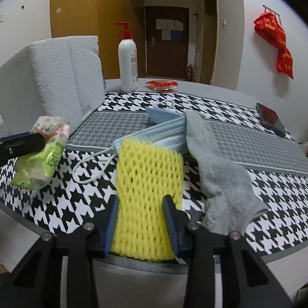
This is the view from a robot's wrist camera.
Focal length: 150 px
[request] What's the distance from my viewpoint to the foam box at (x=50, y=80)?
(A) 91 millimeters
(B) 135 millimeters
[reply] (B) 135 millimeters
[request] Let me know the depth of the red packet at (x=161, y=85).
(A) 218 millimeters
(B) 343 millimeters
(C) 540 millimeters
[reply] (B) 343 millimeters
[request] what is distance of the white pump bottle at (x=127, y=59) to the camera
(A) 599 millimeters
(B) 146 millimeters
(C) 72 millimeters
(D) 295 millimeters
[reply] (D) 295 millimeters
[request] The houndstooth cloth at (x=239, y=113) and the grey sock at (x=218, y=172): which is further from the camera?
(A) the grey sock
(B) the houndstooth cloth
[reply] (B) the houndstooth cloth
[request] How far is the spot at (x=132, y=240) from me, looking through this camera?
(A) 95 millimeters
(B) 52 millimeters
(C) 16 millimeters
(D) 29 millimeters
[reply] (A) 95 millimeters
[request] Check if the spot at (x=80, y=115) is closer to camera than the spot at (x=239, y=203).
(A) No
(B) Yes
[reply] (A) No
